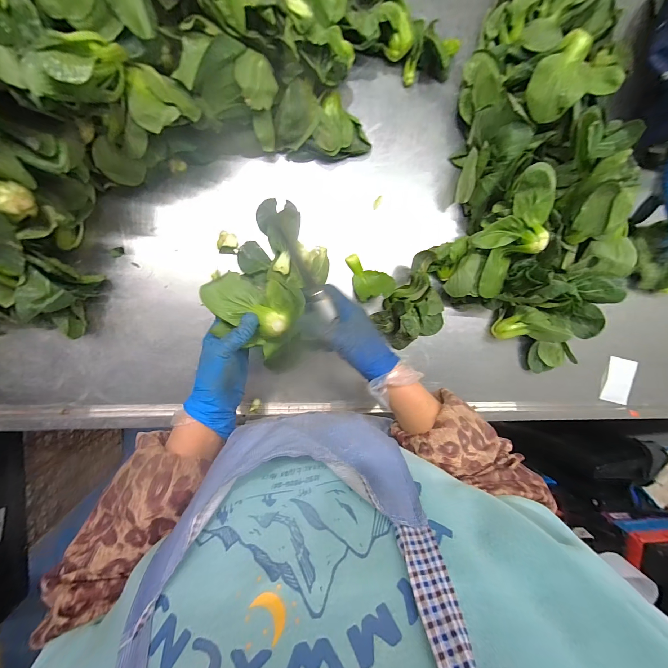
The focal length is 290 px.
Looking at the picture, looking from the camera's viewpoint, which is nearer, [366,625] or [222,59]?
[366,625]

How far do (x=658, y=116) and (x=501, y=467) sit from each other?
49.1 centimetres

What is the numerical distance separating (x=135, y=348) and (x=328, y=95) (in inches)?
18.37

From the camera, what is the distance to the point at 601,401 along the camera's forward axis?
1.812ft

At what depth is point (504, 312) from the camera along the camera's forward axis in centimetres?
48.9

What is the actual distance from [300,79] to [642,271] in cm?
65.0

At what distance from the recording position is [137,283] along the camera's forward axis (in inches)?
16.63

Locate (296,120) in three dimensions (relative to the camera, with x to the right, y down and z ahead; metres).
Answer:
(-0.052, -0.296, 0.398)

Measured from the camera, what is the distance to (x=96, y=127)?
0.345m

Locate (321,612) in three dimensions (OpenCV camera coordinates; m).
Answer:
(-0.007, 0.157, 0.162)

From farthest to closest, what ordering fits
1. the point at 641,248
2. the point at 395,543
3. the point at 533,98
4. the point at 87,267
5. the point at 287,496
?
1. the point at 641,248
2. the point at 87,267
3. the point at 533,98
4. the point at 287,496
5. the point at 395,543

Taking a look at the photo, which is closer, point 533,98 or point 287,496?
point 287,496

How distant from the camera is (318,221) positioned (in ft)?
1.543

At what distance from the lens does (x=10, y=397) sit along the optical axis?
407 millimetres

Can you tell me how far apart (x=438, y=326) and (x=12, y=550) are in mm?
1023

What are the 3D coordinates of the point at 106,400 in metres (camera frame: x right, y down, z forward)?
(-0.336, 0.098, 0.425)

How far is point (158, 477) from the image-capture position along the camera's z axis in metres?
0.277

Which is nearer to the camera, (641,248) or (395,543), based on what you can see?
(395,543)

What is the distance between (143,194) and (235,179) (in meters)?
0.131

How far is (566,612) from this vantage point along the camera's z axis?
158 millimetres

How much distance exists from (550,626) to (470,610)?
4.0 cm

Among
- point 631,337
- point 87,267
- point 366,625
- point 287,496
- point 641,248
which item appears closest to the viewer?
point 366,625

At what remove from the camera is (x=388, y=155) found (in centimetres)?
45.7
